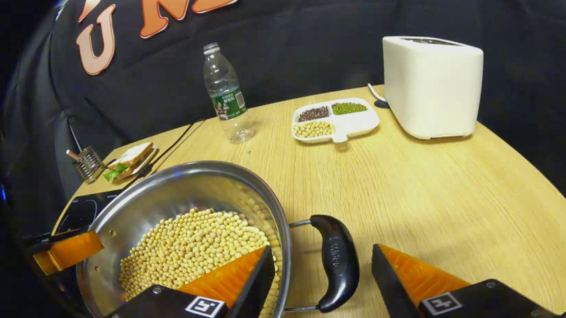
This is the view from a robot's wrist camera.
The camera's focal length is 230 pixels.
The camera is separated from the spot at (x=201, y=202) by 25.7 cm.
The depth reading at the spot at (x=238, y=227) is 22.5 cm.
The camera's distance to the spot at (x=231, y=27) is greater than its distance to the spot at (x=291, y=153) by 17.4 cm.
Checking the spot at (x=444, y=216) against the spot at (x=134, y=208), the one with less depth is the spot at (x=444, y=216).
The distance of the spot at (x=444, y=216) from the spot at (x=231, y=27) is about 70.7 cm.
